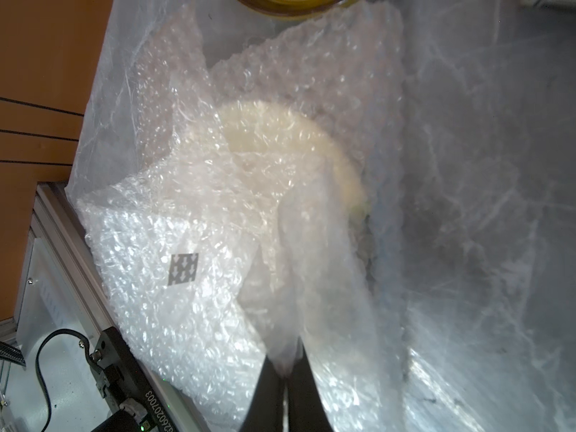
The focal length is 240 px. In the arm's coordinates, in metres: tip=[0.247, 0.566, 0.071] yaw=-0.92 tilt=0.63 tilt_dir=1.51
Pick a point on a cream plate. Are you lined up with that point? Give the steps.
Cream plate: pixel (273, 127)
Where the gripper would land if lowered straight down: (331, 299)
Gap right in the picture ≈ -0.026 m
Gap up in the picture ≈ 0.089 m
Picture right, in the arm's axes = (cos(yaw), sin(yaw)) = (cos(-0.92), sin(-0.92)) = (0.606, -0.796)
Picture up, in the arm's axes = (-sin(yaw), cos(yaw)) = (0.796, 0.606)
Move = gap right × picture right + gap up × picture up = -0.026 × (0.606, -0.796) + 0.089 × (0.796, 0.606) = (0.055, 0.075) m
New position = tip + move = (0.247, 0.566) + (0.055, 0.075) = (0.302, 0.641) m
Distance to move = √(0.055² + 0.075²) = 0.093 m
Lined up (within 0.02 m)? 0.093 ≥ 0.02, so no
